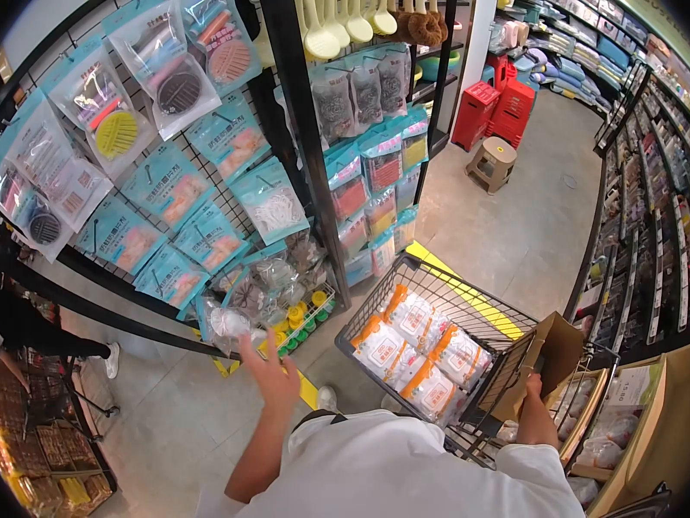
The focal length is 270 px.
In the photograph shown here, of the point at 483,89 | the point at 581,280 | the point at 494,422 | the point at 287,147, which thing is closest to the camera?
the point at 287,147

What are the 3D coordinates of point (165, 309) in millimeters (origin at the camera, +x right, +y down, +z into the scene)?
(-454, 130, 550)

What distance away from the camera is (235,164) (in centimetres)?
47.3

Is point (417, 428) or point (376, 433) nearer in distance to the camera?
point (376, 433)

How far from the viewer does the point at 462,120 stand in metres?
1.690

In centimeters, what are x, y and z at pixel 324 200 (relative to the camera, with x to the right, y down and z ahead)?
(-5.0, -13.9, 62.6)

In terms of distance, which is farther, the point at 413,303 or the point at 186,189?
the point at 413,303

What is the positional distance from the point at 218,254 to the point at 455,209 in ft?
4.730

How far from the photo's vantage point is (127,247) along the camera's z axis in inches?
15.06

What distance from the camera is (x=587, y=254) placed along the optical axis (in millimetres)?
1330

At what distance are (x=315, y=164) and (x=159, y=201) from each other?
0.317 m

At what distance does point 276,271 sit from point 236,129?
396 mm

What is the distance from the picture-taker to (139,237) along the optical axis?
15.54 inches

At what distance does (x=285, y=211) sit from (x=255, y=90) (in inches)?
11.38

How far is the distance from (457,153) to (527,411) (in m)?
1.953

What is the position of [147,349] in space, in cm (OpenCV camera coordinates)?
(-130.5, 60.2, 131.8)

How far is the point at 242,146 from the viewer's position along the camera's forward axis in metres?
0.452

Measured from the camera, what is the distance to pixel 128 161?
0.268 m

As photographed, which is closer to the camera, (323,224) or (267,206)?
(267,206)

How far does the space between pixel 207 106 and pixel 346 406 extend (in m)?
1.358

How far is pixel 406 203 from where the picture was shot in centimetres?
107.6

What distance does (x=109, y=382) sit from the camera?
1.132 meters

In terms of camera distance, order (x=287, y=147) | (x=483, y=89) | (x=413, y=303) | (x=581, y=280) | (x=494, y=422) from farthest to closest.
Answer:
(x=483, y=89)
(x=581, y=280)
(x=413, y=303)
(x=494, y=422)
(x=287, y=147)
